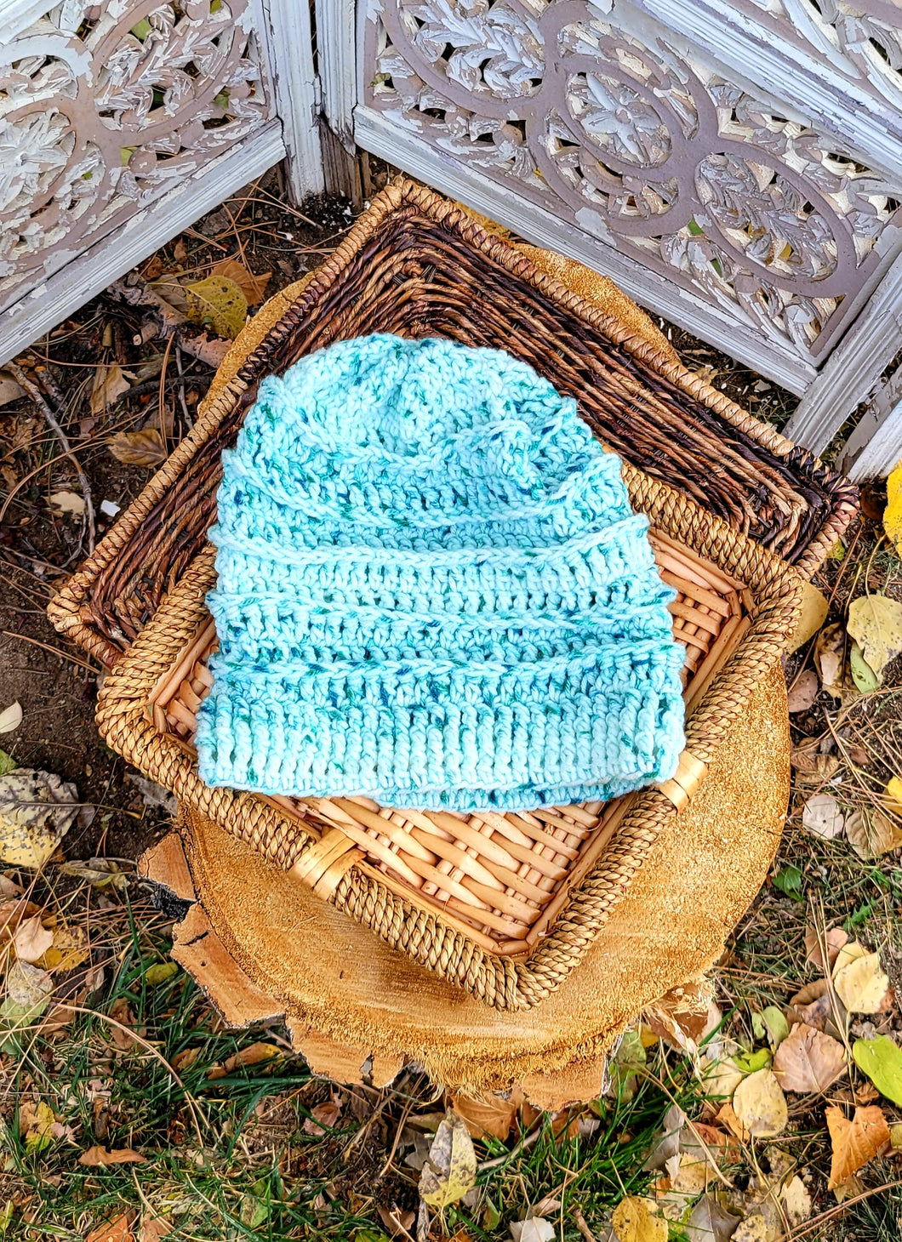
**Question:** The spot at pixel (x=355, y=487) to the square wicker basket at (x=472, y=310), how far?
(A) 13.1 cm
(B) 28.3 cm
**Answer:** A

**Question:** Depth of the spot at pixel (x=355, y=487) from the viewer?
(A) 105.1 cm
(B) 63.0 cm
(C) 22.7 cm
(D) 37.8 cm
**Answer:** B

**Question:** Does the square wicker basket at (x=472, y=310) sit beyond the 100 cm mark from the camera?
(A) Yes
(B) No
**Answer:** B

